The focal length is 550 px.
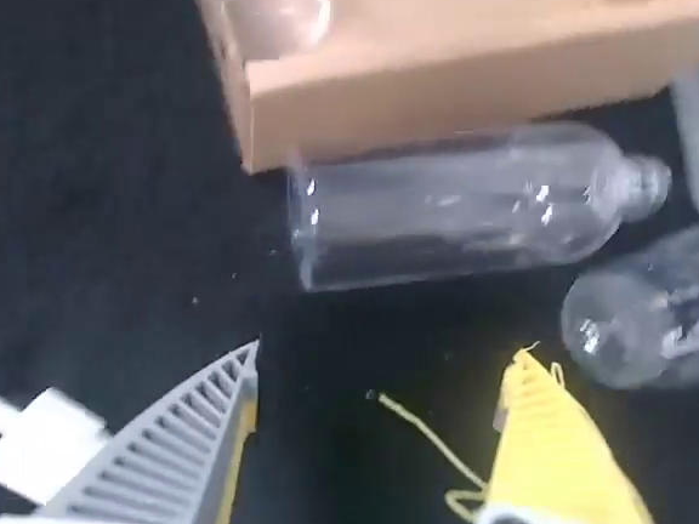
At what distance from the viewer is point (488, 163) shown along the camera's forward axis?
16.0cm

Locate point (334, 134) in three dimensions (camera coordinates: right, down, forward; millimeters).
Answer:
(-5, -39, 170)

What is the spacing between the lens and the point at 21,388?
0.149 m

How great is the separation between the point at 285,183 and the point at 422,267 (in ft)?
0.167

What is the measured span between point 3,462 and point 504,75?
6.69 inches

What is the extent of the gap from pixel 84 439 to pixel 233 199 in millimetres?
80

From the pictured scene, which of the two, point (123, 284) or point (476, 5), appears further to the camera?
point (476, 5)

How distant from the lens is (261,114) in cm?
14.2

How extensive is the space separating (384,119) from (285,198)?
0.039 meters

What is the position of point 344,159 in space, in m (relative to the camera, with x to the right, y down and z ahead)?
(-0.002, -0.028, 0.152)

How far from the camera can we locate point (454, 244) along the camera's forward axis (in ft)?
0.514

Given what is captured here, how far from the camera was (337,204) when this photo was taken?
14.6 cm

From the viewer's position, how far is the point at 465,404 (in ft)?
0.550

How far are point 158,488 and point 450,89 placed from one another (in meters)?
0.133

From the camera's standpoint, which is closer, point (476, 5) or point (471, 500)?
point (471, 500)

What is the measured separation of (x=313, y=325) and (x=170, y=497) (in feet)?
0.285

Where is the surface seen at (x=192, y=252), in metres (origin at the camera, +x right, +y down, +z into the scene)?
(-0.048, -0.003, 0.166)

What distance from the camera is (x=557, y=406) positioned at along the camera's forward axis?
10.9 centimetres

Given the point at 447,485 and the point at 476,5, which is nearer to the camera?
the point at 447,485

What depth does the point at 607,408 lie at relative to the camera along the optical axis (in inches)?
6.86

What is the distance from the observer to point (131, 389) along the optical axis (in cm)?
15.3
